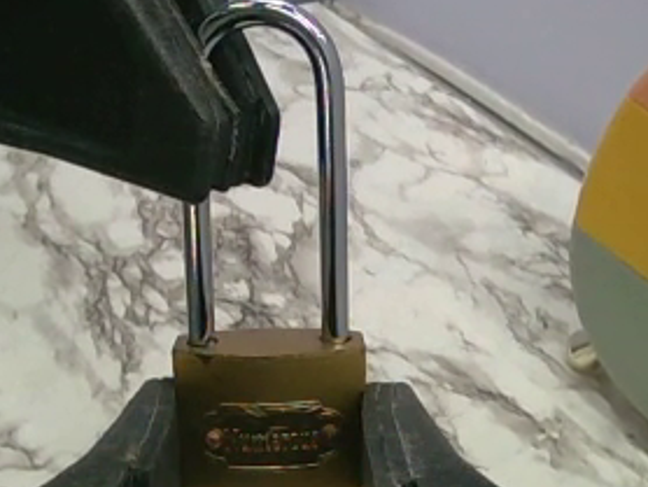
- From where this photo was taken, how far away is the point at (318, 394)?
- 5.5 inches.
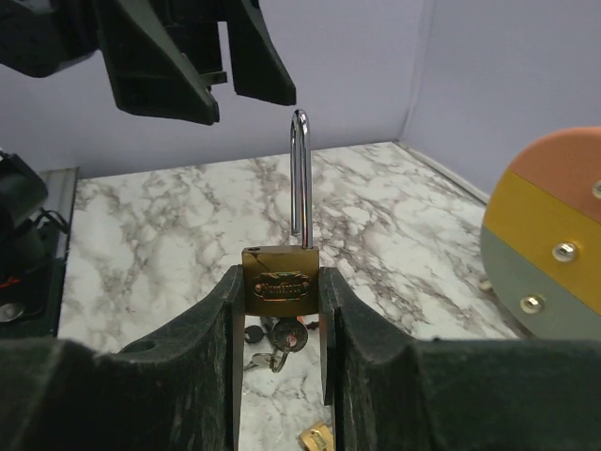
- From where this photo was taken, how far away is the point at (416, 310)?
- 18.7 inches.
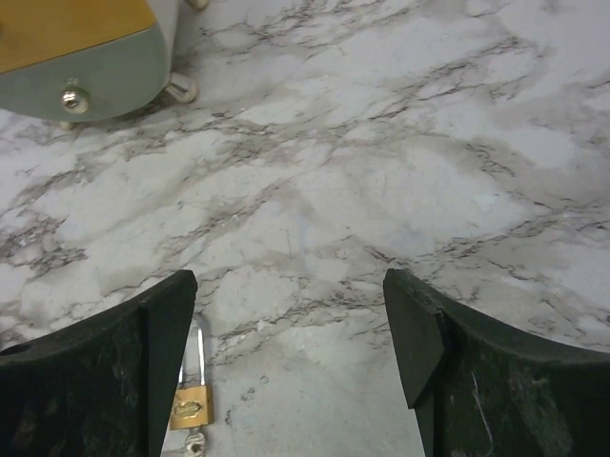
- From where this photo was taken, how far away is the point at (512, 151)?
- 10.1 inches.
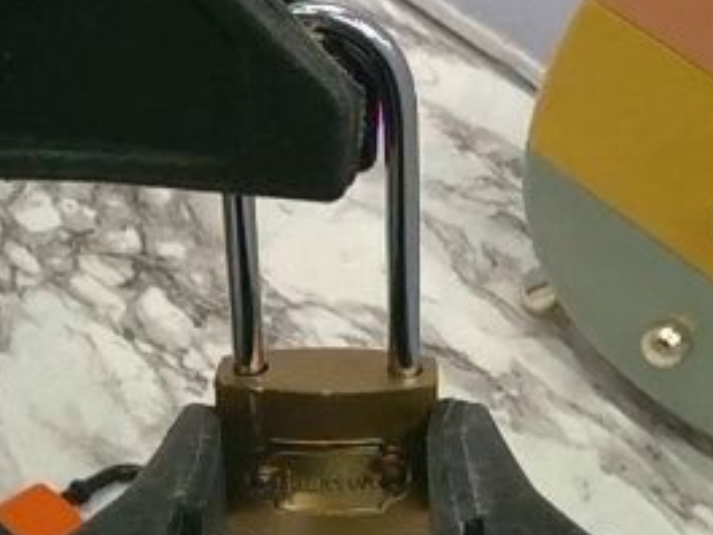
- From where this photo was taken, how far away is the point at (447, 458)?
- 4.6 inches.
